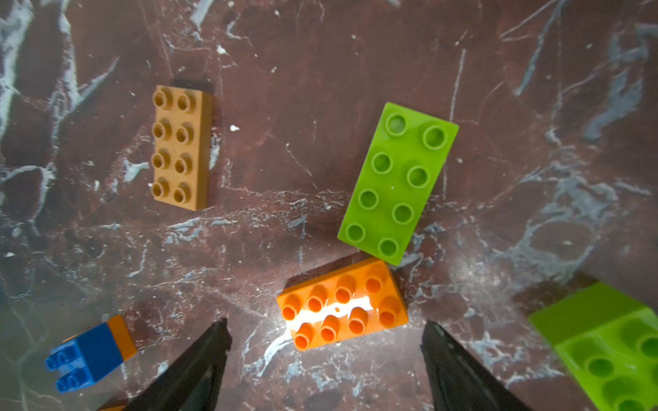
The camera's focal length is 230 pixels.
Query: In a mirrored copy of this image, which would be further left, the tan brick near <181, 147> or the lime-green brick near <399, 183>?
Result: The lime-green brick
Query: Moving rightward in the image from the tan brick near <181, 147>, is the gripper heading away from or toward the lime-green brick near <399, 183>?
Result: Toward
